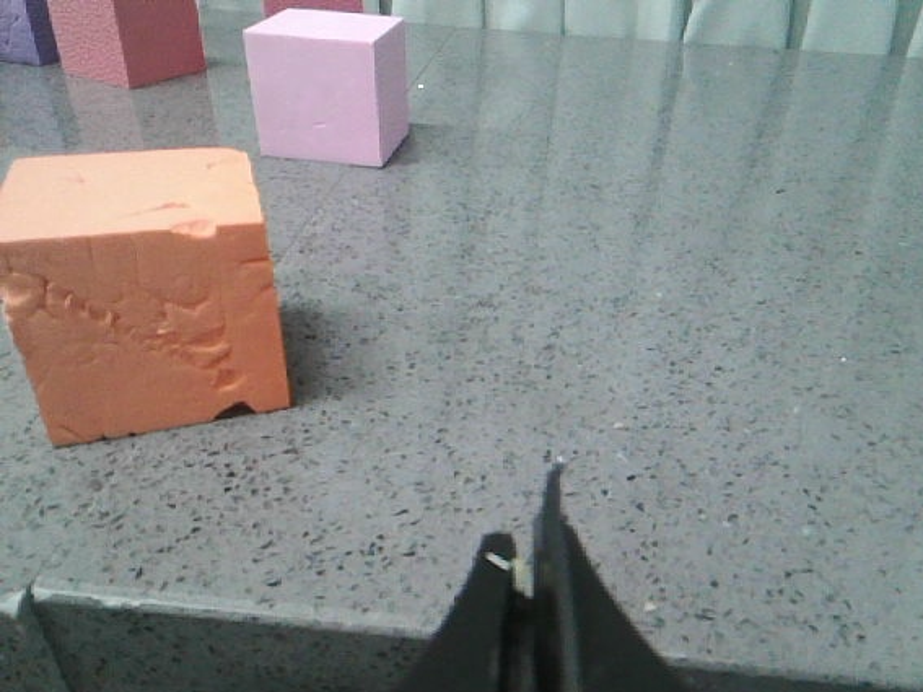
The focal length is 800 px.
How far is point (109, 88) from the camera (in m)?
0.491
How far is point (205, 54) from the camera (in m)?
0.575
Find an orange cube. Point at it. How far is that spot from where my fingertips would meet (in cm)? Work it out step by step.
Where the fingertips would meet: pixel (536, 592), depth ~ 11.7 cm
Orange cube: pixel (142, 289), depth ~ 20.2 cm
Ahead = object depth - fingertip depth = 20.2 - 11.7 = 8.5 cm
Right of the fingertips ~ -9.6 cm
Down from the fingertips ~ -5.3 cm
Total distance = sqrt(ahead**2 + right**2 + down**2) = sqrt(8.5**2 + (-9.6)**2 + (-5.3)**2) = 13.9 cm
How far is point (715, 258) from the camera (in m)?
0.337
